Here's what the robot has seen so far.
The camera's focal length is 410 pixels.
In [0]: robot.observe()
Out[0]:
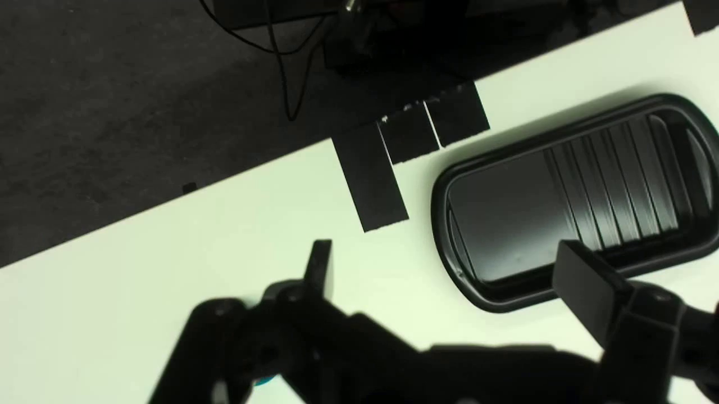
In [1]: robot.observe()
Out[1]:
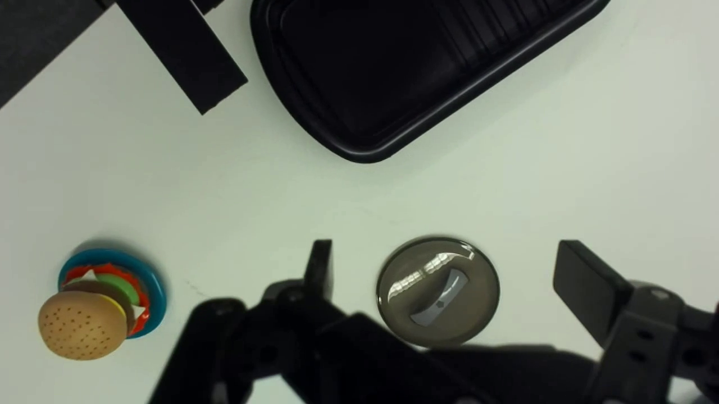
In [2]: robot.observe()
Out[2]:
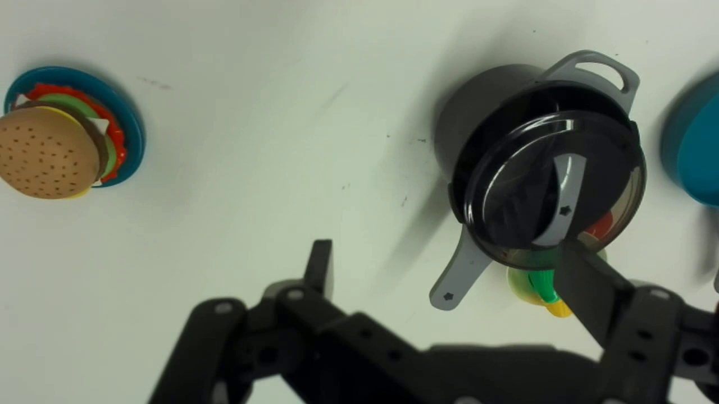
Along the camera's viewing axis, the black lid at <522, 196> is 24.8cm out.
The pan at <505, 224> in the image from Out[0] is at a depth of 40.7cm.
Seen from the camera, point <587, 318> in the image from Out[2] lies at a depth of 13.6cm.
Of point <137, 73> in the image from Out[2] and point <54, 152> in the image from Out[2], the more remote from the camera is point <137, 73> in the image from Out[2].
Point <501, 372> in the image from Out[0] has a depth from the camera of 8.8cm.
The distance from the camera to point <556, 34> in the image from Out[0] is 112.4cm.
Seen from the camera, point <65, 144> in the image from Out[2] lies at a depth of 27.0cm.
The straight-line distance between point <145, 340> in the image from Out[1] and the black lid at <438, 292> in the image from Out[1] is 29.6cm.
